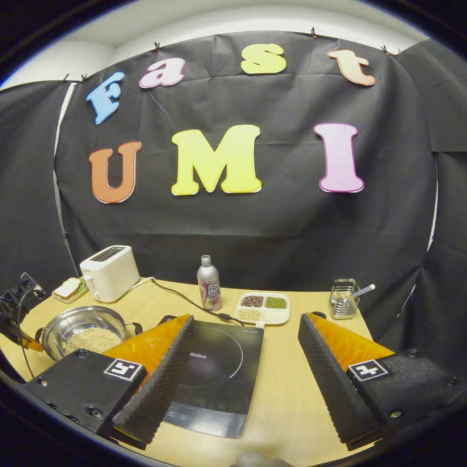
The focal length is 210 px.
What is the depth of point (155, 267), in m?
0.859
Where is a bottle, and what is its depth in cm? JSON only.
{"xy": [208, 291], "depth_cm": 59.5}
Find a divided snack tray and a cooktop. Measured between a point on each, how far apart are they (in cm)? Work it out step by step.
Divided snack tray: at (263, 308), depth ≈ 61.3 cm
Cooktop: at (218, 370), depth ≈ 34.1 cm
Gap in the image plane ≈ 12.4 cm
Depth gap = 61.3 - 34.1 = 27.2 cm
Distance = √(gap in the image plane² + depth gap²) = √(12.4² + 27.2²) = 29.9 cm
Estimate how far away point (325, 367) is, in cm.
8.1
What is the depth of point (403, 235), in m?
0.672
